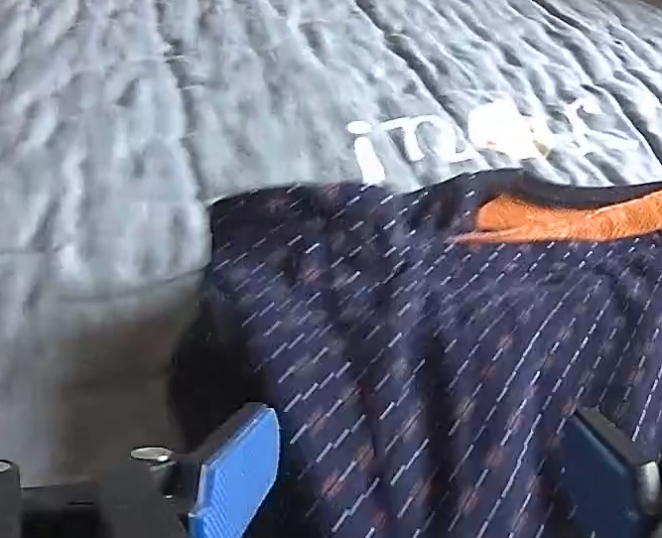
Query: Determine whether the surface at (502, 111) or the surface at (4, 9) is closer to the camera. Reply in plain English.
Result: Between the surface at (502, 111) and the surface at (4, 9), the one closer to the camera is the surface at (502, 111).
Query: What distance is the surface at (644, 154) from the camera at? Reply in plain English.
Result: The z-distance from the camera to the surface at (644, 154) is 43.1 centimeters.
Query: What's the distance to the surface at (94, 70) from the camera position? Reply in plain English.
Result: The estimated depth of the surface at (94, 70) from the camera is 45.3 centimeters.
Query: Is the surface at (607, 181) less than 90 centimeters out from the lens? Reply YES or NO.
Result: YES
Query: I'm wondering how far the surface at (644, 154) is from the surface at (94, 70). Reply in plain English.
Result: As the crow flies, the surface at (94, 70) to the surface at (644, 154) is 35.4 centimeters.
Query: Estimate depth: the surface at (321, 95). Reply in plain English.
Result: Relative to the camera, the surface at (321, 95) sits at a depth of 44.6 centimeters.
